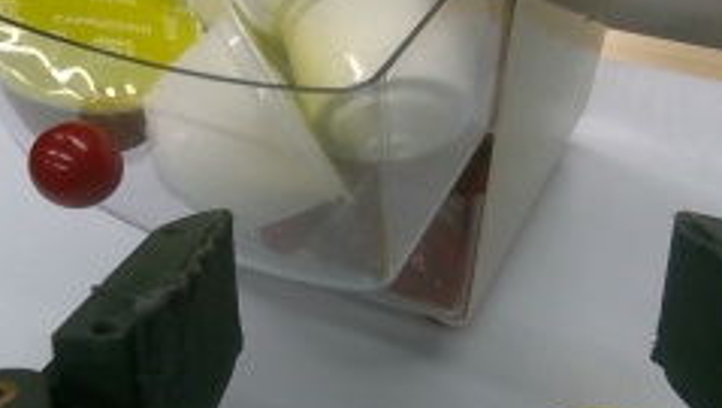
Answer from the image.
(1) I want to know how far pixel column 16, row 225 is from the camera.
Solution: 30.2 cm
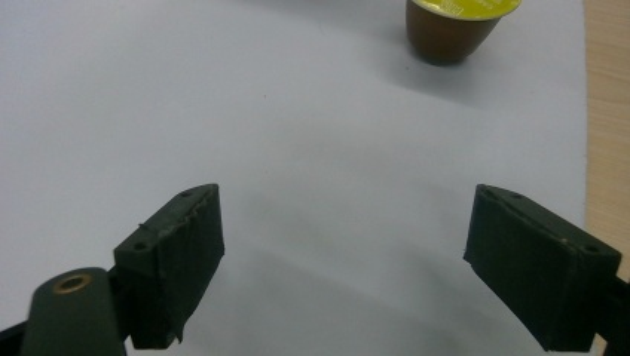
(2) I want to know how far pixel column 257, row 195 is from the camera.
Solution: 13.2 cm
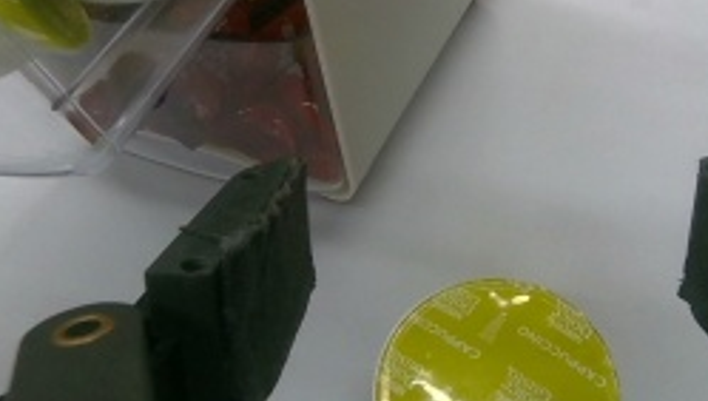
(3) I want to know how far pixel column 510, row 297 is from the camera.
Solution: 14.6 cm
